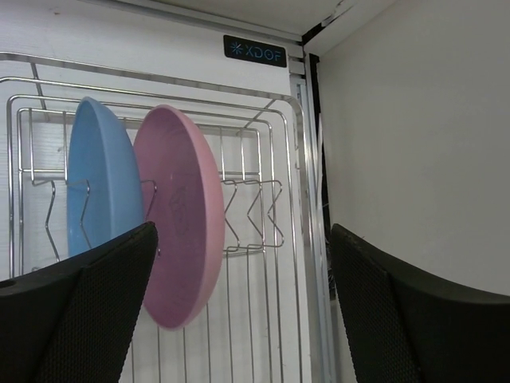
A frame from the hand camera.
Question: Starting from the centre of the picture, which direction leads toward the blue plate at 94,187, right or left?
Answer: left

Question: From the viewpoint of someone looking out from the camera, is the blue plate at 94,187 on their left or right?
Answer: left

